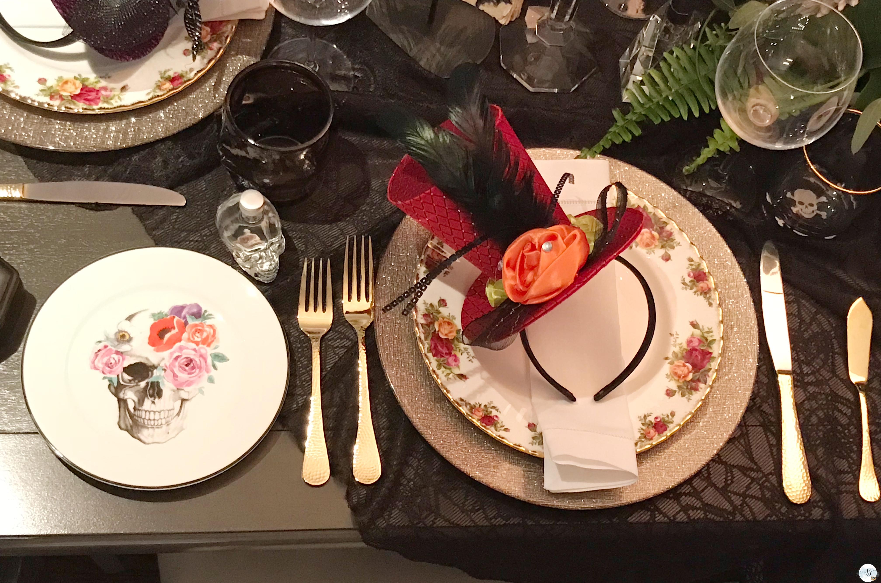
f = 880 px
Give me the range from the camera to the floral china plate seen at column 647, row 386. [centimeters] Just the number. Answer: 76
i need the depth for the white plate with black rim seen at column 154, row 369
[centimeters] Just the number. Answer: 73
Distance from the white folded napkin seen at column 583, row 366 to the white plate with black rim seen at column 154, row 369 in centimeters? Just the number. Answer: 36
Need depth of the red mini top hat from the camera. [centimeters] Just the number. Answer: 71
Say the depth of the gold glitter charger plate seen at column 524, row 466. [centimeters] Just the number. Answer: 73
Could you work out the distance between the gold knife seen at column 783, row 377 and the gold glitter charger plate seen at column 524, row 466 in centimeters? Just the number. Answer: 26
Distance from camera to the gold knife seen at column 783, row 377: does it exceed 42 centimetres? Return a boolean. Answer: True
